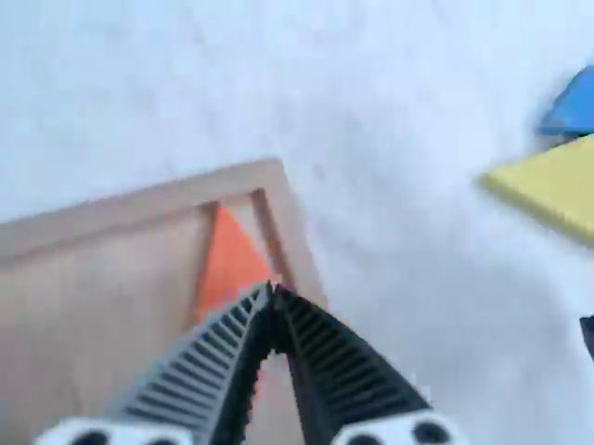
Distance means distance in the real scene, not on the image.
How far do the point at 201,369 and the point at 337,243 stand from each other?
8.8cm

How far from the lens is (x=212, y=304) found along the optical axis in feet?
0.493

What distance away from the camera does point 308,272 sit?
160 mm

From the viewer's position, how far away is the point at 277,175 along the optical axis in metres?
0.160

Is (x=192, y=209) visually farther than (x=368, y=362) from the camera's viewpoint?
Yes

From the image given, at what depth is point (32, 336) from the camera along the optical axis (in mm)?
134

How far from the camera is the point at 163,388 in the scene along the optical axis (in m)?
0.086

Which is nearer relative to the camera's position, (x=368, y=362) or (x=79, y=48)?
(x=368, y=362)

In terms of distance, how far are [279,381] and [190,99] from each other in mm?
111

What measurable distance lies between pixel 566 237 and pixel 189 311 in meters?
0.174

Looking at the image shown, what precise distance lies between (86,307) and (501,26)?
221mm

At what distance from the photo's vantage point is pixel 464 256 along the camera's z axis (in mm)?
182

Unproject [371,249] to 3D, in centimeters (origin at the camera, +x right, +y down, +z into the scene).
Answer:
(3.1, 1.1, 17.1)

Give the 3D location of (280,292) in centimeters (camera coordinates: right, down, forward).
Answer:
(-0.5, 2.0, 12.1)

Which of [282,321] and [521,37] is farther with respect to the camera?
[521,37]

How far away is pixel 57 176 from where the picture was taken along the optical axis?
0.473ft

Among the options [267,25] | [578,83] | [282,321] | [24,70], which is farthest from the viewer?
[578,83]

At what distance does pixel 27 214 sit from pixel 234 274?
71 mm

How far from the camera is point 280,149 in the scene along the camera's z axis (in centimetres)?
16.7

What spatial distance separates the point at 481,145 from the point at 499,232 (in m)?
0.041

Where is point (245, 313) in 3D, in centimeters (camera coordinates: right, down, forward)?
(-1.4, 2.4, 11.1)

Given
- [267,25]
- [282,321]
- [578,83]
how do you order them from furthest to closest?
[578,83] > [267,25] > [282,321]

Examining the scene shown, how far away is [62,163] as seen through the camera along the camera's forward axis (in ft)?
0.477
